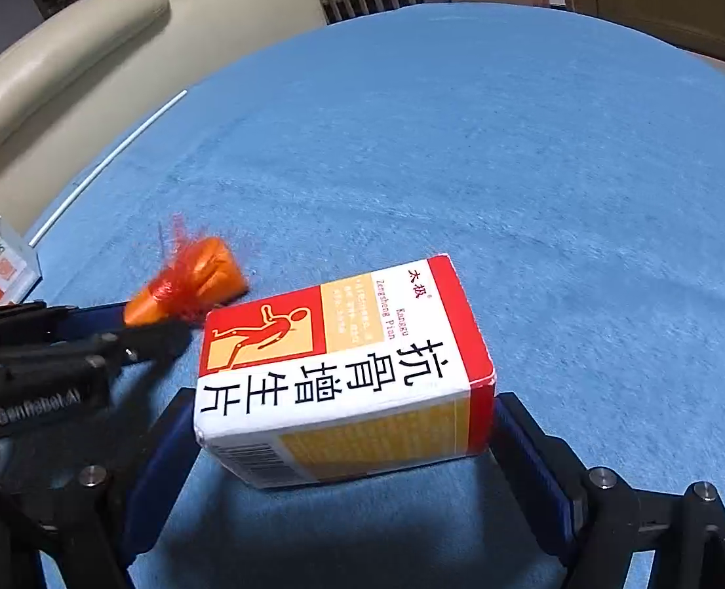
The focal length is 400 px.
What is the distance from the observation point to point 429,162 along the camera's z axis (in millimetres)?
232

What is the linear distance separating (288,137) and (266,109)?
87 mm

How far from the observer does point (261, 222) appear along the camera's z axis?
0.792 ft

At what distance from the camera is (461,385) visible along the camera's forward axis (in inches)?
3.64

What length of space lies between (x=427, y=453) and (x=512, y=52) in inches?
13.91

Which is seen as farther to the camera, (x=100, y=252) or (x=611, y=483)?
(x=100, y=252)

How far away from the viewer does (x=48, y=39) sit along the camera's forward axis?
1.164 ft

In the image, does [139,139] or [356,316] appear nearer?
[356,316]

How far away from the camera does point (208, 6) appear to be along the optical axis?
1.823 feet

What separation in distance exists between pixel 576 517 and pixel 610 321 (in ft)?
0.327

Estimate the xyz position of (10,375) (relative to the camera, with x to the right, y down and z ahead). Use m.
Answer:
(-0.121, 0.030, 0.098)

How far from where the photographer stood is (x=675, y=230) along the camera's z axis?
15.0cm

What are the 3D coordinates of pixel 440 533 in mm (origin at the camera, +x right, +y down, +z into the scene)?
(26, 76, 111)

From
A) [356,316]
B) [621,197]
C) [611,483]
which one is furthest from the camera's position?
[621,197]

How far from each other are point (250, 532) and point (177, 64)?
0.706m

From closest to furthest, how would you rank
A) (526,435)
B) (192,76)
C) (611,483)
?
(611,483)
(526,435)
(192,76)

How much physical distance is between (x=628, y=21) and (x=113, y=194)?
8.411 ft

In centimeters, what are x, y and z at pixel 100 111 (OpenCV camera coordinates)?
(-40.9, -28.6, 49.0)

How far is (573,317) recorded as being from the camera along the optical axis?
0.146 meters

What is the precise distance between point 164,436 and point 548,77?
337 mm

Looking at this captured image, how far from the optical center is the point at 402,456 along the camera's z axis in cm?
11.3

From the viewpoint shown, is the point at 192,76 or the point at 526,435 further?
the point at 192,76

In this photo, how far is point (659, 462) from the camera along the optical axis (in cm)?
10.2
